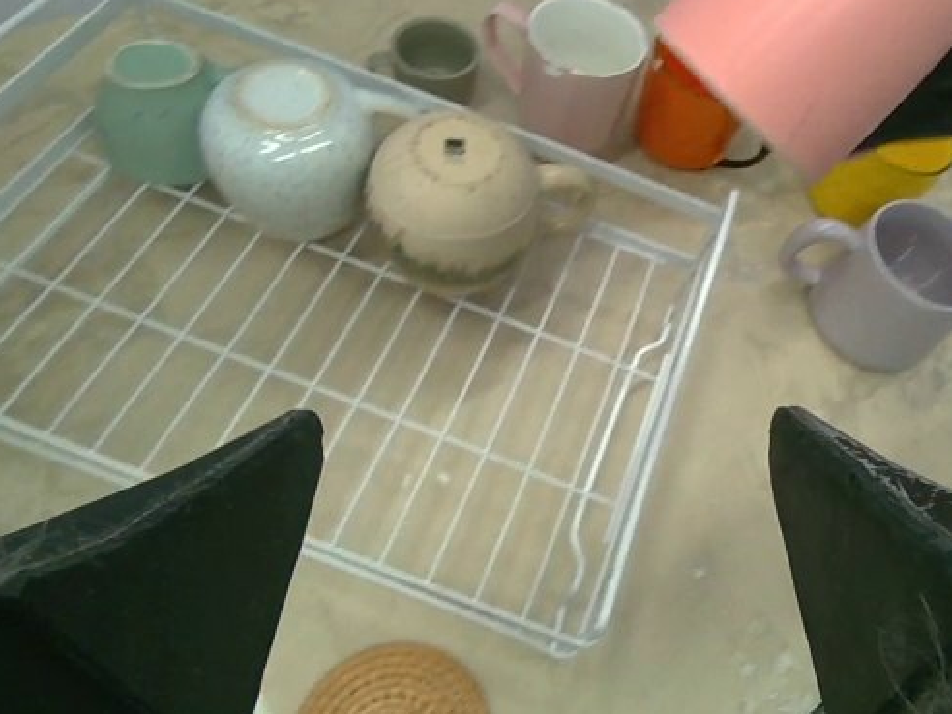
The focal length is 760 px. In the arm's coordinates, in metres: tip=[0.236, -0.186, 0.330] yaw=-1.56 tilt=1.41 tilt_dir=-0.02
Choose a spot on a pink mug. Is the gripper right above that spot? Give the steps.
Pink mug: pixel (573, 80)
Going straight down, the gripper lands at: (460, 655)
Error right in the picture ~ 0.042 m
Error up in the picture ~ 0.334 m
Picture right, in the arm's axes = (cos(yaw), sin(yaw)) = (cos(-1.56), sin(-1.56)) = (0.011, -1.000)
Picture up, in the arm's axes = (-sin(yaw), cos(yaw)) = (1.000, 0.011)
Move = error right * picture right + error up * picture up = 0.042 * (0.011, -1.000) + 0.334 * (1.000, 0.011) = (0.334, -0.038) m
Target = tip + move = (0.236, -0.186) + (0.334, -0.038) = (0.570, -0.224) m
Length of the move = sqrt(0.334**2 + (-0.038)**2) = 0.336 m
Lined up (within 0.02 m)? 0.336 >= 0.02, so no
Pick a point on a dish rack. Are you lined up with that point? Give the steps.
Dish rack: pixel (136, 329)
Going straight down, the gripper lands at: (460, 655)
Error right in the picture ~ -0.213 m
Error up in the picture ~ 0.177 m
Picture right, in the arm's axes = (cos(yaw), sin(yaw)) = (cos(-1.56), sin(-1.56)) = (0.011, -1.000)
Picture up, in the arm's axes = (-sin(yaw), cos(yaw)) = (1.000, 0.011)
Move = error right * picture right + error up * picture up = -0.213 * (0.011, -1.000) + 0.177 * (1.000, 0.011) = (0.175, 0.215) m
Target = tip + move = (0.236, -0.186) + (0.175, 0.215) = (0.411, 0.029) m
Length of the move = sqrt(0.175**2 + 0.215**2) = 0.277 m
Lined up (within 0.02 m)? 0.277 >= 0.02, so no
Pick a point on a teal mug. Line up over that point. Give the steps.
Teal mug: pixel (157, 84)
Going straight down, the gripper lands at: (460, 655)
Error right in the picture ~ -0.203 m
Error up in the picture ~ 0.283 m
Picture right, in the arm's axes = (cos(yaw), sin(yaw)) = (cos(-1.56), sin(-1.56)) = (0.011, -1.000)
Picture up, in the arm's axes = (-sin(yaw), cos(yaw)) = (1.000, 0.011)
Move = error right * picture right + error up * picture up = -0.203 * (0.011, -1.000) + 0.283 * (1.000, 0.011) = (0.281, 0.206) m
Target = tip + move = (0.236, -0.186) + (0.281, 0.206) = (0.517, 0.020) m
Length of the move = sqrt(0.281**2 + 0.206**2) = 0.348 m
Lined up before the move (within 0.02 m)? 0.348 >= 0.02, so no
